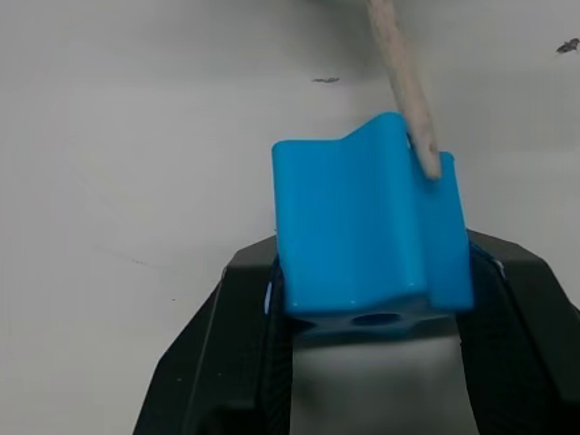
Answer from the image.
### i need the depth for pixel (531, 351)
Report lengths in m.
0.061m

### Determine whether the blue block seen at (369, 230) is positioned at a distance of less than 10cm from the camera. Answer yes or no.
yes

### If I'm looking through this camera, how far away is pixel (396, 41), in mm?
87mm

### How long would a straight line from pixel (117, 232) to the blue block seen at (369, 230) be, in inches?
2.1in

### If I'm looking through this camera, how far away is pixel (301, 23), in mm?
127mm

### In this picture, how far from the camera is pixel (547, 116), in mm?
114mm

